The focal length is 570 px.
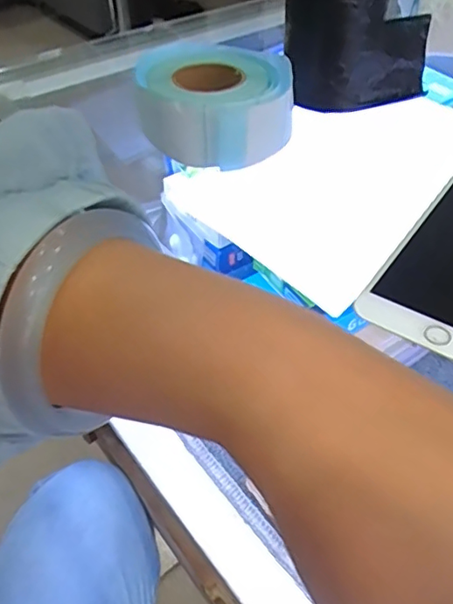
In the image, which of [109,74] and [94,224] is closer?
[94,224]

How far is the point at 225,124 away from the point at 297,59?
0.312 feet

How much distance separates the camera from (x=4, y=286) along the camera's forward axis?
0.489ft

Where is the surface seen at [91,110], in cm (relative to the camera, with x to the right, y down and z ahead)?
(-12.5, -17.8, 53.0)

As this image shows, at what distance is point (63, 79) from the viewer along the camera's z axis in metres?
0.46

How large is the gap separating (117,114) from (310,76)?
249 mm

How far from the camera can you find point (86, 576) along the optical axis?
49.4 centimetres

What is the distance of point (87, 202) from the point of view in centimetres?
16.7

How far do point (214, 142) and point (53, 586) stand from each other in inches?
15.16

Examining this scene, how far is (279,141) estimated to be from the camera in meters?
0.34

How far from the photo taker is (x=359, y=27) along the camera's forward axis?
0.35 meters

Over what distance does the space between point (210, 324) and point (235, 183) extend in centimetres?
48.5

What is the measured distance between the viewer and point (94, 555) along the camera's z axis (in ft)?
1.67

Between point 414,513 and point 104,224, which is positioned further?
point 104,224

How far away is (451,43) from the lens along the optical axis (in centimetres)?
43.6

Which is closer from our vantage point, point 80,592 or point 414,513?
point 414,513

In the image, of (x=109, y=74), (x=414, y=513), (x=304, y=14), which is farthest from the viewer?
(x=109, y=74)

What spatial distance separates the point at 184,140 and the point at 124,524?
0.38m

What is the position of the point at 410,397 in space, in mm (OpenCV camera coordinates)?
(39, 20, 119)

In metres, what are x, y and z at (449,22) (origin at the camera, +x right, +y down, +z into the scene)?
(0.173, -0.217, 0.431)

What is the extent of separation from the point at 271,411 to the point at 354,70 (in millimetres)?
310

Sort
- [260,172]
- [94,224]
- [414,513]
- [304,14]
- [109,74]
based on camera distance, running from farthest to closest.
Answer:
[260,172]
[109,74]
[304,14]
[94,224]
[414,513]

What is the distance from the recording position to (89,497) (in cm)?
53.8
